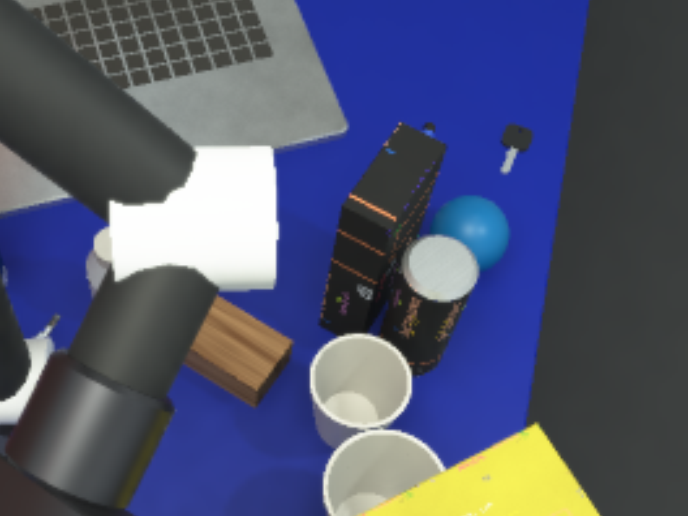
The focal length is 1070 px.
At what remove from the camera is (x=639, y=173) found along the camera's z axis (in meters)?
1.92

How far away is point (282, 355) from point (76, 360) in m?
0.41

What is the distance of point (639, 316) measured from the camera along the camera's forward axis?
1.77 m

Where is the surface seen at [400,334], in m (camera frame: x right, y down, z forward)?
(0.041, 0.057, 0.794)

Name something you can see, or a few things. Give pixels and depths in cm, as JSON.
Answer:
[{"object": "cup", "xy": [358, 387], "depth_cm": 82.2}, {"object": "ball", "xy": [475, 228], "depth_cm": 85.0}]

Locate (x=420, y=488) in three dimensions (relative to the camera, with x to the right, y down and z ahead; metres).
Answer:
(0.036, 0.108, 0.498)

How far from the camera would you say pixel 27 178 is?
88.8cm

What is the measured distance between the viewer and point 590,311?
1767 mm

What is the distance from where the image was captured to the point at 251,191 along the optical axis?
40.4 centimetres

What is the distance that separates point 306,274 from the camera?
0.88 m

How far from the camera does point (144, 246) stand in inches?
15.75

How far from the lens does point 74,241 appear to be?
2.873 feet
